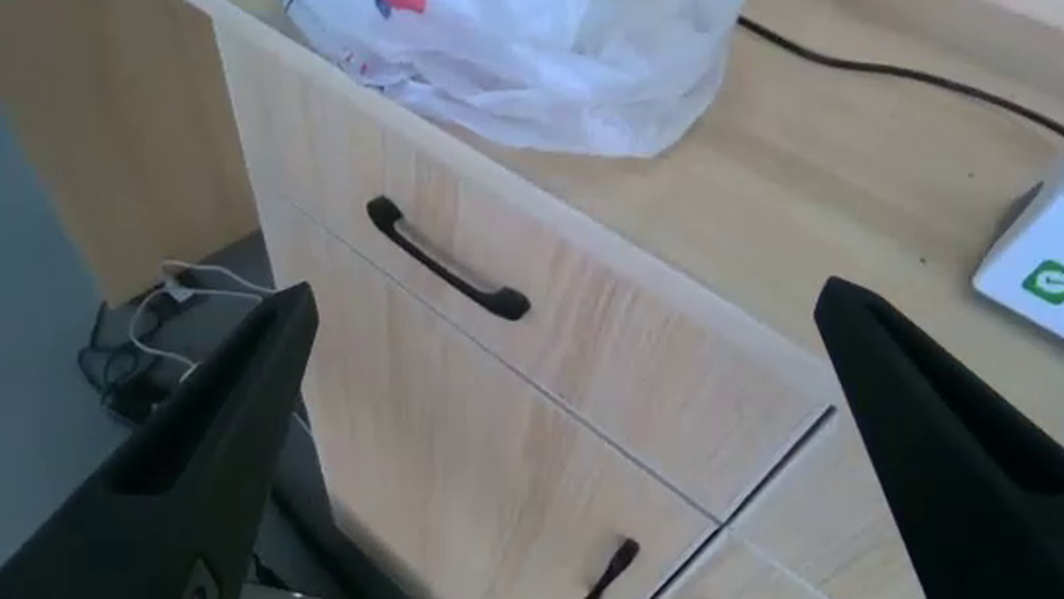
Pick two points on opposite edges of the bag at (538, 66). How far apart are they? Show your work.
Real size: about 20.2 cm
Edge pixels: (339, 66), (724, 66)
Apparent size = 724 - 339 = 385 px
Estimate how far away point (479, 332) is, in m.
0.426
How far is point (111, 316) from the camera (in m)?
1.298
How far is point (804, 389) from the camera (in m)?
0.285
